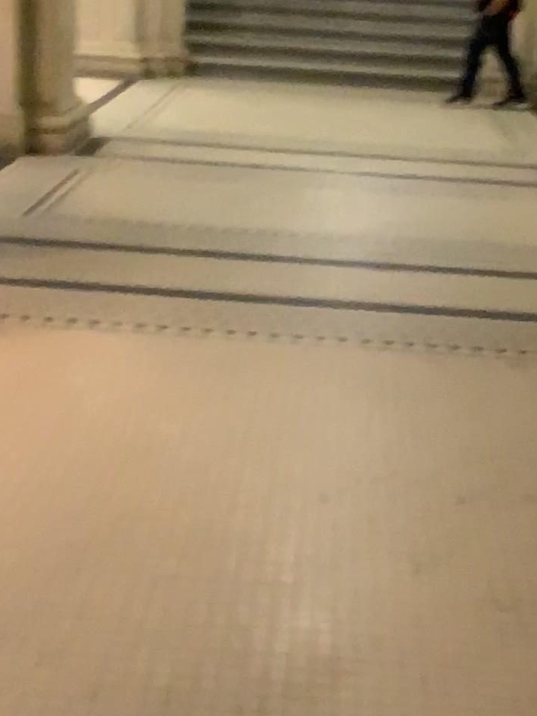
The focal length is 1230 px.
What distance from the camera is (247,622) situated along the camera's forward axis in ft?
8.66

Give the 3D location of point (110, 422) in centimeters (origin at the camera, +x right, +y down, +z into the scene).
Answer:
(-45, 18, 359)

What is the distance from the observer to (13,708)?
234 centimetres

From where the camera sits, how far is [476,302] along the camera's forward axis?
189 inches

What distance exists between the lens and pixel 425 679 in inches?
97.8

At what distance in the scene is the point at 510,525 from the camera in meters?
3.09

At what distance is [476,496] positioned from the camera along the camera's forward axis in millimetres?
3241

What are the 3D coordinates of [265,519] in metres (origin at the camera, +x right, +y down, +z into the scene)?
(-0.01, 0.39, 3.07)

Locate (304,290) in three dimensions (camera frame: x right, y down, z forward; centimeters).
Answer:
(14, -26, 476)

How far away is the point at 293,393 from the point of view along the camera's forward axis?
3.89m

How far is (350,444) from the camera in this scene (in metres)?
3.51

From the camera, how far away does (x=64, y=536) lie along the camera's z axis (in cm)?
293
